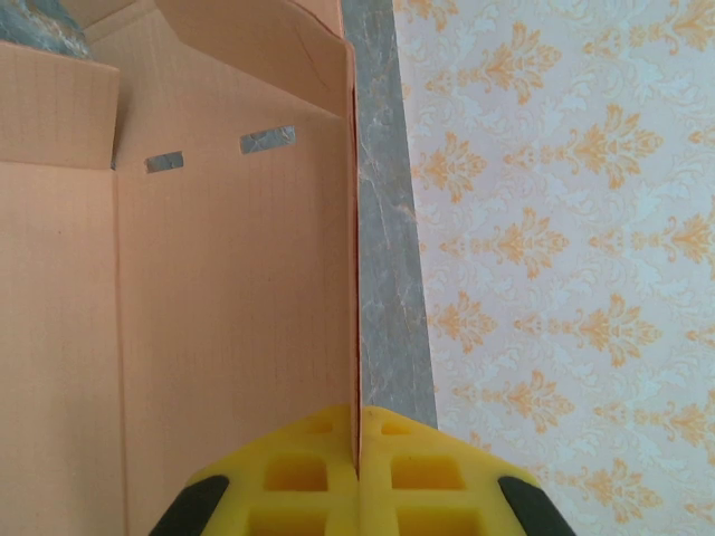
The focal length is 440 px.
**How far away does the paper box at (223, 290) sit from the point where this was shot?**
13.8 centimetres

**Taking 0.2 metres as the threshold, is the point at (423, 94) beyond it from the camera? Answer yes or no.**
yes

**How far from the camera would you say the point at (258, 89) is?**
12.4 centimetres

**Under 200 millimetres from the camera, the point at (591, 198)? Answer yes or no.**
no

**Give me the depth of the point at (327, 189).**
11.9 centimetres

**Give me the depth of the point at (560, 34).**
32.1 centimetres

